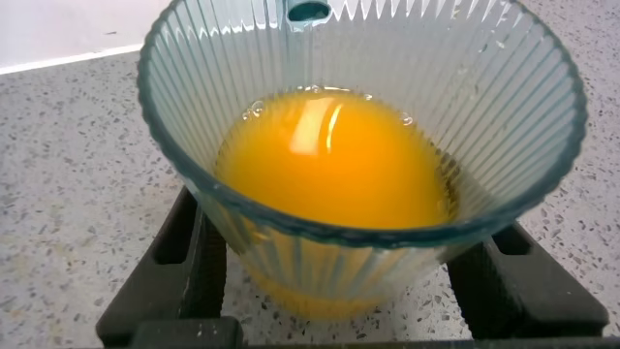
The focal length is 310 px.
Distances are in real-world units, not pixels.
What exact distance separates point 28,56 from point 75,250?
173 millimetres

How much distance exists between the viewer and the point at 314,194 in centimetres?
11.0

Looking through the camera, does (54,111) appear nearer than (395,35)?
No

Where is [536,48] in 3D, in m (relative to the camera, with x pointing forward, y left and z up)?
(0.080, -0.060, 0.032)

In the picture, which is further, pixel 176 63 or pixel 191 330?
pixel 176 63

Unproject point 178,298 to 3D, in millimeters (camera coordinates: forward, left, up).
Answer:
(68, 27, -27)

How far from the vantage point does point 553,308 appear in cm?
6.5

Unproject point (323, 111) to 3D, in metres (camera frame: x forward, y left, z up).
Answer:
(0.128, -0.008, 0.025)

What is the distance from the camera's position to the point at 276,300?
5.77 inches

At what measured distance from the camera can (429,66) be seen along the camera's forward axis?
0.111 metres

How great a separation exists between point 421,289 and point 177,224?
119 millimetres

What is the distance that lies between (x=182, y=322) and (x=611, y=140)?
0.881 feet

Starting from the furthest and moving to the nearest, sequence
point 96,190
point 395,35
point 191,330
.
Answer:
point 96,190 → point 395,35 → point 191,330

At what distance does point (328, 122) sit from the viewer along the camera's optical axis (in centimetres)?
12.5

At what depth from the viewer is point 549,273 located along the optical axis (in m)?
0.072

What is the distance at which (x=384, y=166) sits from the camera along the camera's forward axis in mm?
116

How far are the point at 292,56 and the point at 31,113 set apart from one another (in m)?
0.203

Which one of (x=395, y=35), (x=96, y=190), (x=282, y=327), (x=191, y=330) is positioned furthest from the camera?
(x=96, y=190)

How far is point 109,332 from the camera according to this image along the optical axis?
62 millimetres

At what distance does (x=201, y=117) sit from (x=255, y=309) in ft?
0.311

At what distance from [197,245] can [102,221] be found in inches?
4.82

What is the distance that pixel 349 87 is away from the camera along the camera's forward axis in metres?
0.132

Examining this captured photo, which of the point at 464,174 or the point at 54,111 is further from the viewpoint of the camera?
the point at 54,111
